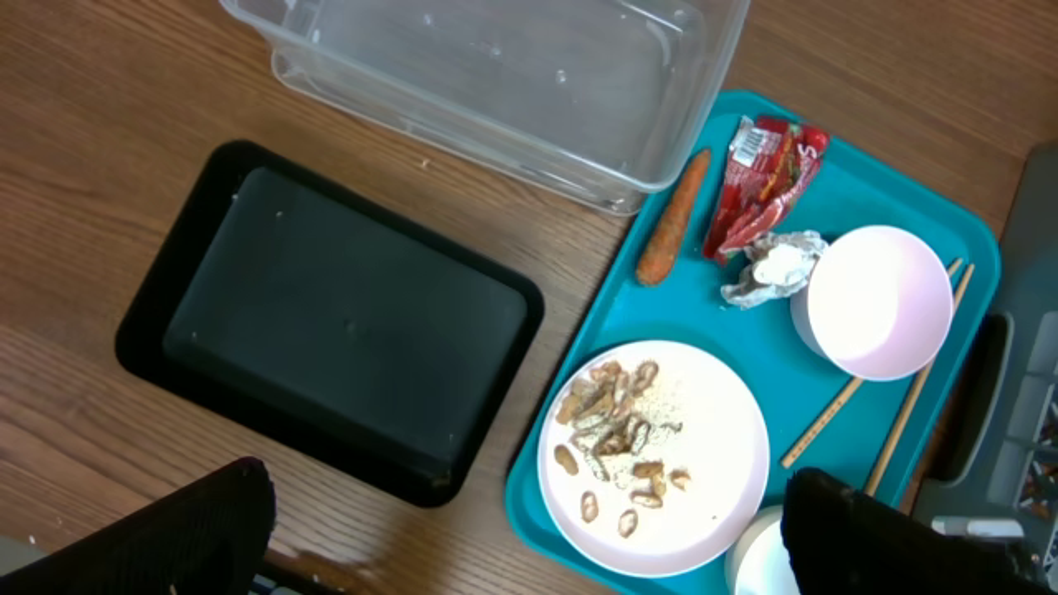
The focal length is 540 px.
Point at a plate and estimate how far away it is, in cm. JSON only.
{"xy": [688, 531], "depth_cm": 43.7}
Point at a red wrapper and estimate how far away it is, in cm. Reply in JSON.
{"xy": [777, 149], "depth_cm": 43.8}
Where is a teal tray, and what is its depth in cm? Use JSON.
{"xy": [862, 195], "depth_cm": 46.1}
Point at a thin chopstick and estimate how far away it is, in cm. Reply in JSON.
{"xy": [814, 430], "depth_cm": 44.8}
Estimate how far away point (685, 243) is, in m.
0.446
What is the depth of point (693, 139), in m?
0.347
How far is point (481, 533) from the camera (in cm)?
43.0
